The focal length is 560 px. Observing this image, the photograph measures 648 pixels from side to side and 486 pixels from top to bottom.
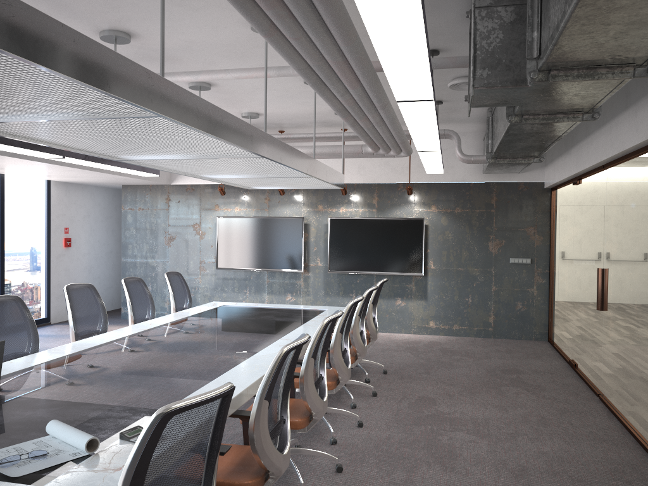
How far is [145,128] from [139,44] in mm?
2058

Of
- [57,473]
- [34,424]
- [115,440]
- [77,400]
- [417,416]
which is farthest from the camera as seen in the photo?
[417,416]

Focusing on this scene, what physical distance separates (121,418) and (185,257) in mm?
7622

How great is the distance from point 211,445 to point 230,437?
2629mm

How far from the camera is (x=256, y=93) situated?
6.73m

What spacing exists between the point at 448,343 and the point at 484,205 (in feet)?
7.62

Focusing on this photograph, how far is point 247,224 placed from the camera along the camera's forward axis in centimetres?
990

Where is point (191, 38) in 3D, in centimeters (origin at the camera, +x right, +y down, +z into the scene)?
(-113, -175, 480)

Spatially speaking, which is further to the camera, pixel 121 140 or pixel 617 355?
pixel 617 355

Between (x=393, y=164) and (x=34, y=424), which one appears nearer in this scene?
(x=34, y=424)

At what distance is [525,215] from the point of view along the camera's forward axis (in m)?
8.99

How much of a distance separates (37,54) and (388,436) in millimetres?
3890

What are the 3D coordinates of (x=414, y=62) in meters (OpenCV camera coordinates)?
(0.39, -0.78, 2.43)

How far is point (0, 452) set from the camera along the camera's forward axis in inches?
94.8

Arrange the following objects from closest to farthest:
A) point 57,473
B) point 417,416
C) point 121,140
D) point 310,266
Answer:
point 57,473 → point 121,140 → point 417,416 → point 310,266

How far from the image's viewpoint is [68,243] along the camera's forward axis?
34.0 feet

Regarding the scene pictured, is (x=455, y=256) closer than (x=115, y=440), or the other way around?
(x=115, y=440)

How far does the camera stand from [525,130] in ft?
17.2

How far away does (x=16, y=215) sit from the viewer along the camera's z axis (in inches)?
363

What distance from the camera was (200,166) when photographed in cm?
528

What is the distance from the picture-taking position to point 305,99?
6.99m

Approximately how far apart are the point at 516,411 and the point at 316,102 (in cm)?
430

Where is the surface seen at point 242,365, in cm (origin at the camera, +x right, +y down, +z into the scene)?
(-59, 87, 401)
